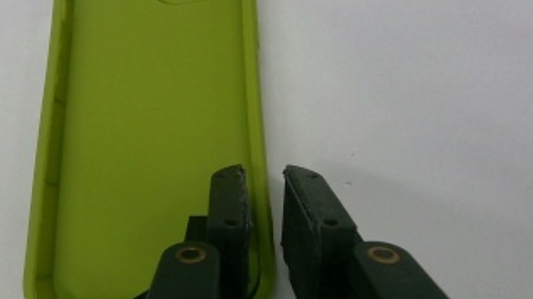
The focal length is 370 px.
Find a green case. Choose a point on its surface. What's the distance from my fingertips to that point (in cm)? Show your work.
Where the fingertips would meet: pixel (261, 195), depth ≈ 11.2 cm
Green case: pixel (152, 117), depth ≈ 13.1 cm
Ahead = object depth − fingertip depth = 13.1 − 11.2 = 1.9 cm
Right of the fingertips ≈ -3.7 cm
Down from the fingertips ≈ -2.7 cm
Distance = √(ahead² + right² + down²) = √(1.9² + (-3.7)² + (-2.7)²) = 5.0 cm
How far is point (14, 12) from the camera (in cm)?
15.6
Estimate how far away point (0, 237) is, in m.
0.13
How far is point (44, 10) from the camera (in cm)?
15.4
